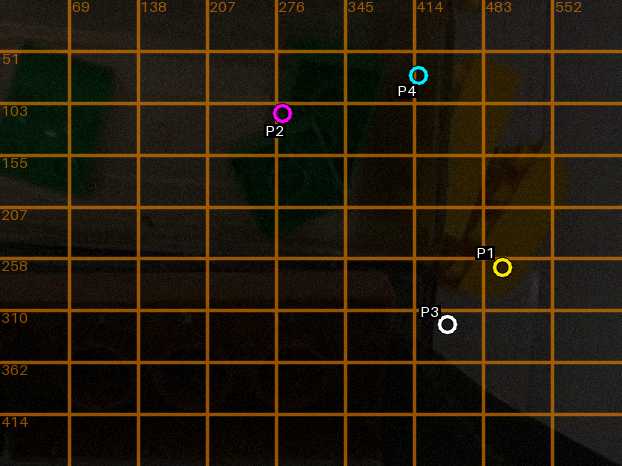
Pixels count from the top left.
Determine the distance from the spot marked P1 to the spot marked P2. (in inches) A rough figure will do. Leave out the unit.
4
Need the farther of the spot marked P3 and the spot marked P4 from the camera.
spot marked P3
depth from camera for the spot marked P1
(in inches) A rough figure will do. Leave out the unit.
12
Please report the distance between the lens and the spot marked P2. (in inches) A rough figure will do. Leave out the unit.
12
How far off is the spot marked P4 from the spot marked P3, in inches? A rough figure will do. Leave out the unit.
4
